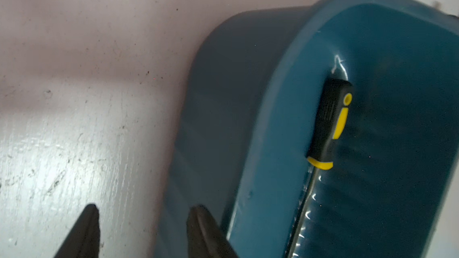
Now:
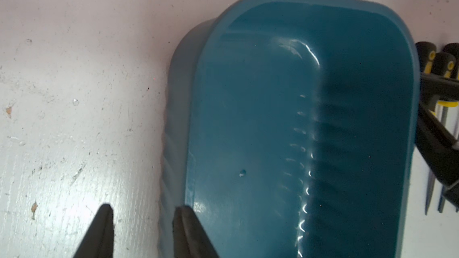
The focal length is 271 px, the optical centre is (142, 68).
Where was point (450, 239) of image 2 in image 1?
hidden
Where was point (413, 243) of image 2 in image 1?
hidden
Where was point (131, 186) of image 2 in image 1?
[124, 196]
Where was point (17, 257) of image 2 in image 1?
out of view
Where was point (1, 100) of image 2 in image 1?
out of view
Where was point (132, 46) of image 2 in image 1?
[127, 13]
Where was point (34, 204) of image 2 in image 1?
out of view
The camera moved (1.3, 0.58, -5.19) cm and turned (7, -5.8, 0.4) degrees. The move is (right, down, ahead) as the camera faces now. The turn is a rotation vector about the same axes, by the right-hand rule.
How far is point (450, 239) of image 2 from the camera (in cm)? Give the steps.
Match in image 1: hidden, so can't triangulate
Depth ~ 31.0 cm
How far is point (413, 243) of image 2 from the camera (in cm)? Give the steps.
Match in image 1: hidden, so can't triangulate
Depth ~ 29.0 cm
